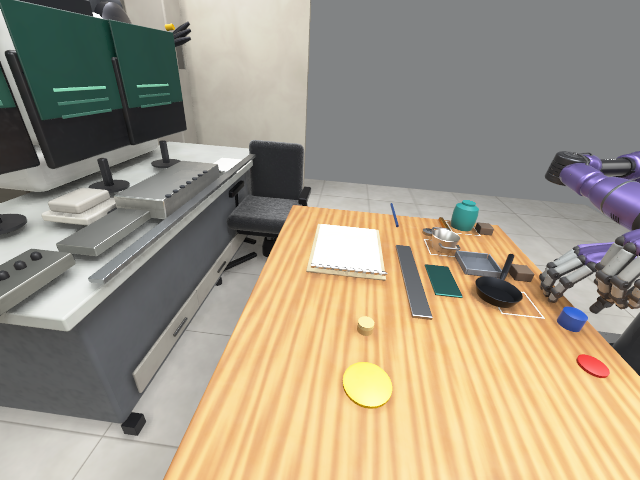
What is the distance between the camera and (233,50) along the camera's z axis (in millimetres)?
3019

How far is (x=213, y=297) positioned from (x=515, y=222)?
3.327 meters

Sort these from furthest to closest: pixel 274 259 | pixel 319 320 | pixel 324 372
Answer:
pixel 274 259
pixel 319 320
pixel 324 372

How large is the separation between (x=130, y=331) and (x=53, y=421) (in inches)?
21.75

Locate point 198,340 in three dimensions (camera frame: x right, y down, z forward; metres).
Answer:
(-0.686, 0.568, 1.704)

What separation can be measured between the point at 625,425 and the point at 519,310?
1.161ft

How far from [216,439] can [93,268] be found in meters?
0.760

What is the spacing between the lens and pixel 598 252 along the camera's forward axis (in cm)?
90.8

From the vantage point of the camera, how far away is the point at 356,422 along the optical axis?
0.615m

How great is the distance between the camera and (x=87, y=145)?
1.381m

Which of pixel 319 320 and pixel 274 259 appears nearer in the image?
pixel 319 320

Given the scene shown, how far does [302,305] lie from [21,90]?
128.1cm

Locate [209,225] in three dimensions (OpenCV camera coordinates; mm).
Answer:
(-677, -89, 1849)

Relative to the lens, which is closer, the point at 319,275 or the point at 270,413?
the point at 270,413

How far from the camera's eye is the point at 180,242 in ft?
5.014

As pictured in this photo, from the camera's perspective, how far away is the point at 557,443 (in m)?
0.604

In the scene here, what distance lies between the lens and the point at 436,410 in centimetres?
64.8

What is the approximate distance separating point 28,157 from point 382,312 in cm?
147.1

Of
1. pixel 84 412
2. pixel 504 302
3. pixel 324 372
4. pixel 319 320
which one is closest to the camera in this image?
pixel 324 372

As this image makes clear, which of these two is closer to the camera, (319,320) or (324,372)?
(324,372)

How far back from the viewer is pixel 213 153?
2.375 m

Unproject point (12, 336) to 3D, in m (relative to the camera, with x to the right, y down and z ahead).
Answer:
(-1.043, 0.327, 1.023)

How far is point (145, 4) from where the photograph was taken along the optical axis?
2.655 metres
